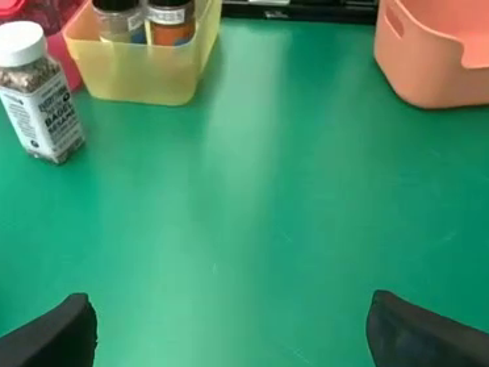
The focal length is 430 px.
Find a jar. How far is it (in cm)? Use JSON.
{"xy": [28, 78], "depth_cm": 32.0}
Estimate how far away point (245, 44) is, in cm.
49.3
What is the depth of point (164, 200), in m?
0.35
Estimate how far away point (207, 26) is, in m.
0.43
